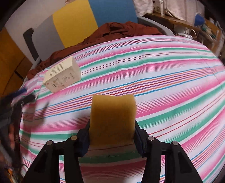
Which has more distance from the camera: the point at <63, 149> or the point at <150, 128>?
The point at <150, 128>
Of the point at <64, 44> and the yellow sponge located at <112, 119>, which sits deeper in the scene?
The point at <64, 44>
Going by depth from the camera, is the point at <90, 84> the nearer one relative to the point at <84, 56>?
Yep
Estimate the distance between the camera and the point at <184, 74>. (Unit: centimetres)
Roughly 14.5 cm
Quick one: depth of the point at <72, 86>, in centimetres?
Roughly 19.9 cm
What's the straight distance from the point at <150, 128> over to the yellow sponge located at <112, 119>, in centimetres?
Roughly 6.7 cm
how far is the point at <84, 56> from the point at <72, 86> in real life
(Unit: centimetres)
Roughly 12.0 cm
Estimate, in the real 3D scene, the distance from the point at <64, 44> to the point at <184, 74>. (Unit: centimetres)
Roughly 92.6 cm
